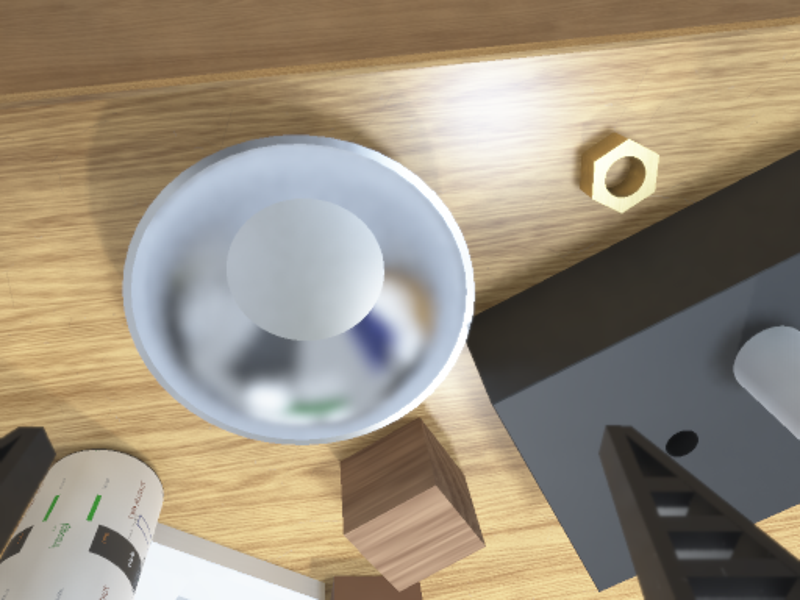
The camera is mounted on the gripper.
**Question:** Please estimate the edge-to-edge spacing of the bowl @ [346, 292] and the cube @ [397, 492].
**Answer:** 3.1 centimeters.

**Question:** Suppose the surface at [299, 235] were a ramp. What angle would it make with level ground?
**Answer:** 0 degrees.

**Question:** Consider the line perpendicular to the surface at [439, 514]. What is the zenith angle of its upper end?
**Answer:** 0 degrees.

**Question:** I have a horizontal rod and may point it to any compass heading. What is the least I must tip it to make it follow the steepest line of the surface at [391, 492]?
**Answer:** 90 degrees.

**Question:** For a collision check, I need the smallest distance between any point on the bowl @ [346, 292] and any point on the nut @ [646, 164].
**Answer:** 5.8 centimeters.

